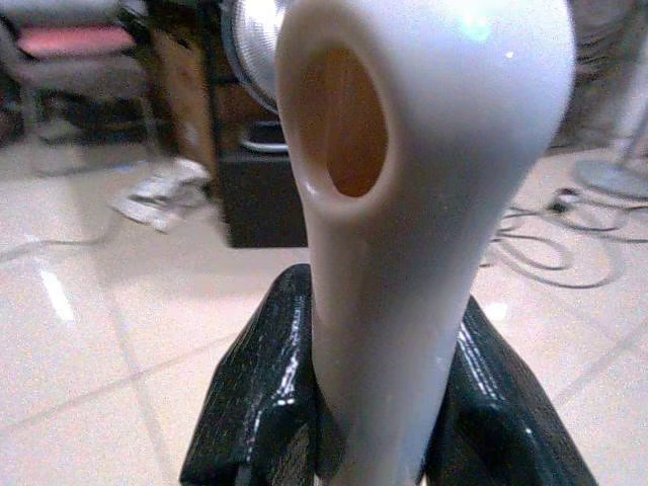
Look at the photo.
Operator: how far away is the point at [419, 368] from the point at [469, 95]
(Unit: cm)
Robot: Straight line: 3.4 centimetres.
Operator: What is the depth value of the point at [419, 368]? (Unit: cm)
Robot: That's 5.5 centimetres.
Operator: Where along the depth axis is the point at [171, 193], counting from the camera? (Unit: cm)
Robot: It's roughly 127.2 centimetres from the lens.
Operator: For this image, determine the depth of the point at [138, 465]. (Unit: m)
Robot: It's about 0.732 metres away.
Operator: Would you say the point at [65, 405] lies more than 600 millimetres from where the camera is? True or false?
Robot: True.
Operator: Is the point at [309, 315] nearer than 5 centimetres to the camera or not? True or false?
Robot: False.
